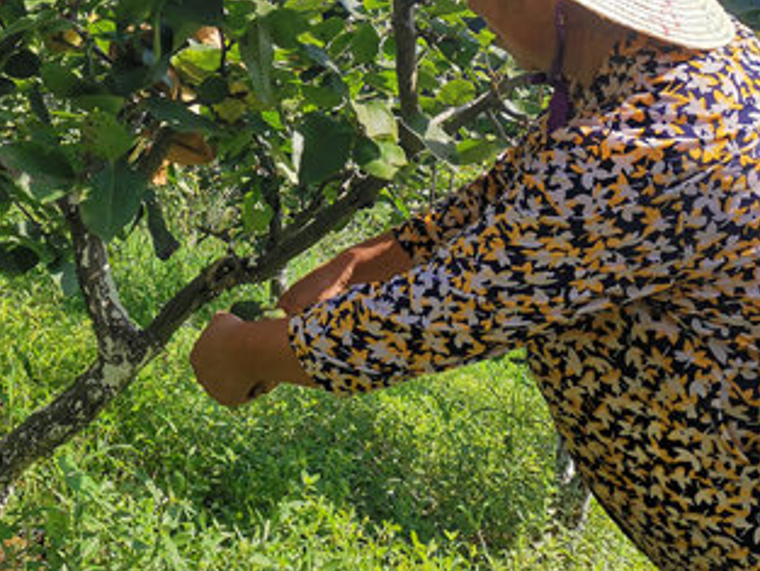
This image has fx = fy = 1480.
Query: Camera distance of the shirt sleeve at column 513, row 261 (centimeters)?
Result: 136.9 centimeters
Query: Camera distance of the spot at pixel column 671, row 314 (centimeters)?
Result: 146.2 centimeters
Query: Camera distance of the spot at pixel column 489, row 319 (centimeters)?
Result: 138.9 centimeters
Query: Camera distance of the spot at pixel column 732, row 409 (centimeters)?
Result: 145.7 centimeters
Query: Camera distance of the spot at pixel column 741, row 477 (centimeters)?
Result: 148.4 centimeters
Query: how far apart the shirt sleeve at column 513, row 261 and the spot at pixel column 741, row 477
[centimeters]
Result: 35.7 centimeters
